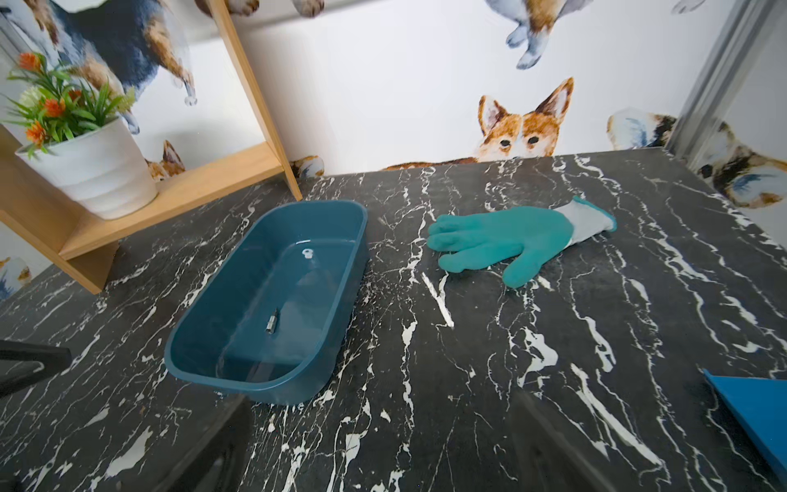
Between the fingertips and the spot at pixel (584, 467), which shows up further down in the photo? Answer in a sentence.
The spot at pixel (584, 467) is further down in the photo.

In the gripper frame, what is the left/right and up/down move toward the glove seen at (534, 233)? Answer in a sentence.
It's 0.187 m right and 0.048 m down in the gripper's frame.

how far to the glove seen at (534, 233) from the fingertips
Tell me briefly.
I'd put it at 0.318 m.

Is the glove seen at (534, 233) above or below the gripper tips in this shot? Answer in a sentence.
The glove seen at (534, 233) appears above the gripper tips in the shot.

